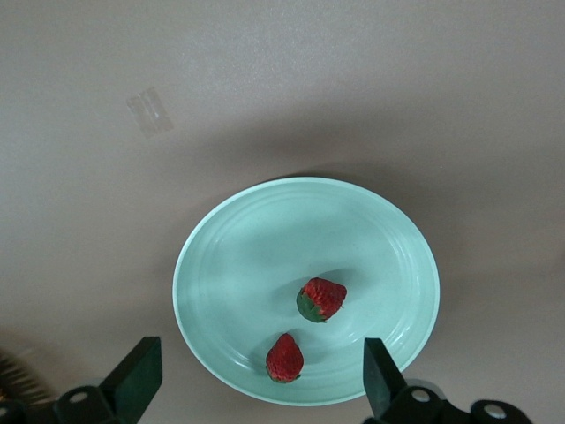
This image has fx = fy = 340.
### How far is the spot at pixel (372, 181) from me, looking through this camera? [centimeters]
Measured from the camera, the spot at pixel (372, 181) is 24.8 centimeters away.

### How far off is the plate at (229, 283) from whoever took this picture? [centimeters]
In camera coordinates, the plate at (229, 283) has a depth of 27.3 centimeters.

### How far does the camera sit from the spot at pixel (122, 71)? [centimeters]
The spot at pixel (122, 71) appears at a camera distance of 22.5 centimeters.

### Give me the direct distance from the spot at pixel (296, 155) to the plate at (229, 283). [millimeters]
The straight-line distance between the spot at pixel (296, 155) and the plate at (229, 283) is 114 millimeters.

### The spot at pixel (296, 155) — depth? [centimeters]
In this image, the depth of the spot at pixel (296, 155) is roughly 24.2 centimeters.

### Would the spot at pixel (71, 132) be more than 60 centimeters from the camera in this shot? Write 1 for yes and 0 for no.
0

